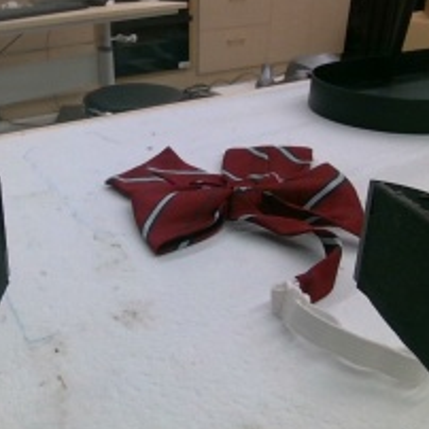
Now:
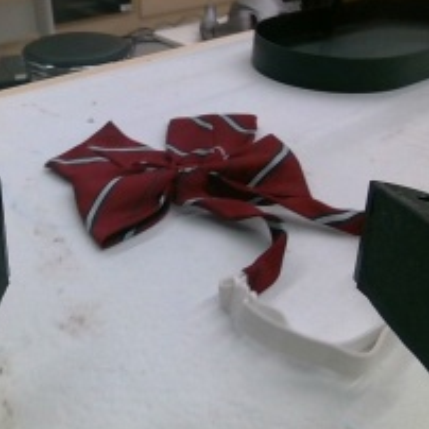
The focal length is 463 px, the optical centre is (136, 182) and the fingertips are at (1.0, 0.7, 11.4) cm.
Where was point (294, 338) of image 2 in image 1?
[347, 338]
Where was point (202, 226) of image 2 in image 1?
[257, 242]
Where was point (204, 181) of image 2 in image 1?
[259, 200]
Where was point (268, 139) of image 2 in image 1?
[324, 166]
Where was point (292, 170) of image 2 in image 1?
[347, 196]
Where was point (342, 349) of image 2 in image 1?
[398, 351]
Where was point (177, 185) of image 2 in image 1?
[232, 202]
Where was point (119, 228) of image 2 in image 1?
[175, 237]
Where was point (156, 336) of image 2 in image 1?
[207, 333]
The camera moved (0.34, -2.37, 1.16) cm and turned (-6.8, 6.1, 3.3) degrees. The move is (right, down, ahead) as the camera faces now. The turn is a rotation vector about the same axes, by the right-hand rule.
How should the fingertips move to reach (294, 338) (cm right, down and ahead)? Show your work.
Match in image 1: (347, 338)
Lens distortion: small
Corrected for the turn = (347, 338) rotated by (6.8, -6.1, -3.3) degrees = (291, 264)
Parallax in y = 264 - 338 = -74 px
Pixels from centre = 264 - 182 = 82 px
Depth = (focal length * move down - pixels from centre * move ahead) / parallax = (463 * (-2.37) - 82 * 1.16) / (-74) = (-1097.31 - 95.12) / (-74) = -1192.43 / (-74) = 16.1 cm
Right of the camera = (x - centre x) * depth / focal length = (294 - 136) * 16.1 / 463 = 5.5 cm
Down from the camera = (y - centre y) * depth / focal length = (338 - 182) * 16.1 / 463 = 5.4 cm
Offset = (right, down, depth) - fingertips = (5.5, 5.4, 16.1) - (1.0, 0.7, 11.4) = (4.5, 4.7, 4.7) cm
Is that point where the fingertips would close? no
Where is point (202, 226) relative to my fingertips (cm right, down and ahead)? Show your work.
Match in image 1: (257, 242)
Lens distortion: small
Corrected for the turn = (257, 242) rotated by (6.8, -6.1, -3.3) degrees = (206, 181)
Parallax in y = 181 - 226 = -45 px
Pixels from centre = 181 - 182 = -1 px
Depth = (focal length * move down - pixels from centre * move ahead) / parallax = (463 * (-2.37) - (-1) * 1.16) / (-45) = (-1097.31 - (-1.16)) / (-45) = -1096.15 / (-45) = 24.4 cm
Right of the camera = (x - centre x) * depth / focal length = (202 - 136) * 24.4 / 463 = 3.5 cm
Down from the camera = (y - centre y) * depth / focal length = (226 - 182) * 24.4 / 463 = 2.3 cm
Offset = (right, down, depth) - fingertips = (3.5, 2.3, 24.4) - (1.0, 0.7, 11.4) = (2.5, 1.6, 13.0) cm
Is that point where the fingertips would close? no
